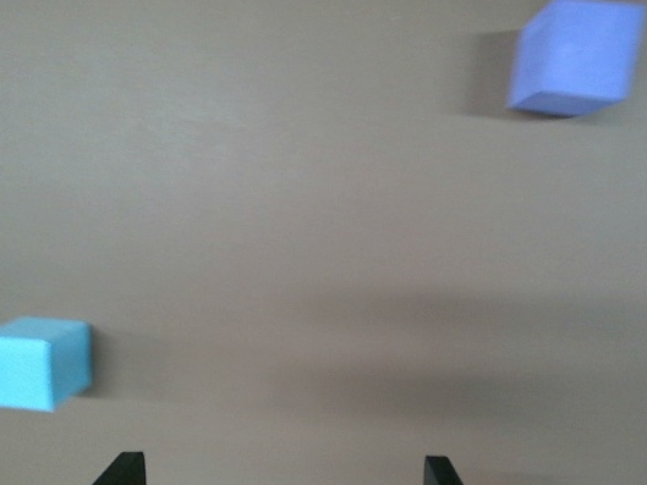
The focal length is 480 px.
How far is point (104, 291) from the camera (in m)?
0.423
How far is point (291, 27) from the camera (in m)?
0.378
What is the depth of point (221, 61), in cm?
38.4
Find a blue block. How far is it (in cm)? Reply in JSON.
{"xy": [579, 47], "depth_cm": 31.9}
